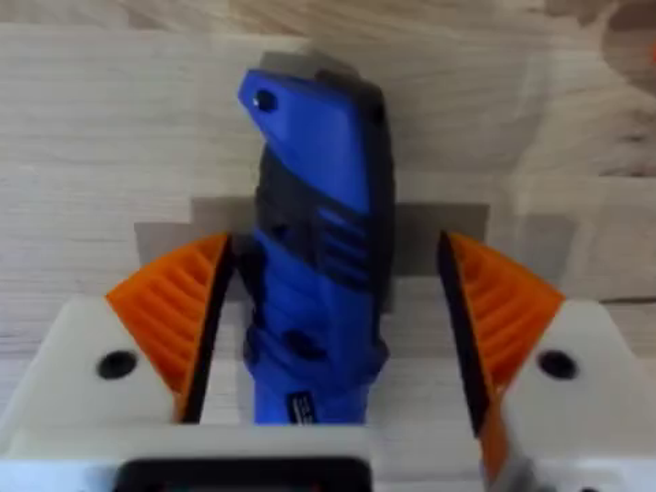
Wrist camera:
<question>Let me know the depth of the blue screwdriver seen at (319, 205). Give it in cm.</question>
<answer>18.2</answer>
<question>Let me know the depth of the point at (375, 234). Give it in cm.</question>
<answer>18.6</answer>
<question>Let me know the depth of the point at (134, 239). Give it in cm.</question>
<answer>19.5</answer>
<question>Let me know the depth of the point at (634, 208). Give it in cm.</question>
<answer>20.3</answer>
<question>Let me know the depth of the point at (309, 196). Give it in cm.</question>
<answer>18.1</answer>
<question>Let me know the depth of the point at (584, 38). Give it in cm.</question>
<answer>17.1</answer>
